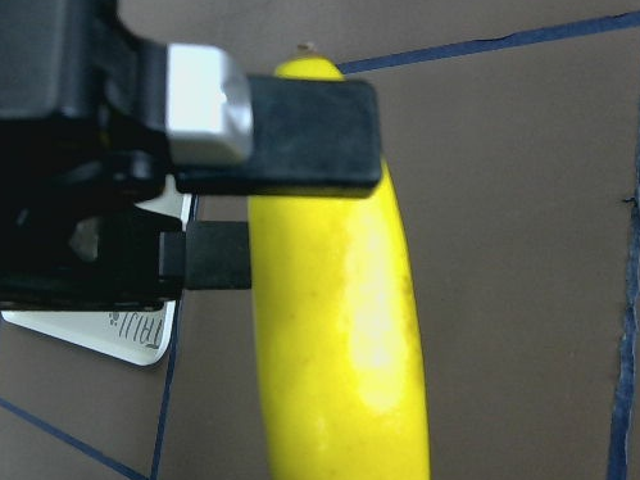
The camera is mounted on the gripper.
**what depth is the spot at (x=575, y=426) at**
Approximately 35 cm.

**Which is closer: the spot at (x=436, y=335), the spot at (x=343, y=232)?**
That's the spot at (x=343, y=232).

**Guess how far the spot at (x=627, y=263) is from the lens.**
Close to 35 cm.

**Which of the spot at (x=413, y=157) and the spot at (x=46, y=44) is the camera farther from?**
The spot at (x=413, y=157).

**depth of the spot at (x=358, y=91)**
13 cm.

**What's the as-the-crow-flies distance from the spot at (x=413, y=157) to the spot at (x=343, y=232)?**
About 32 cm, straight-line.

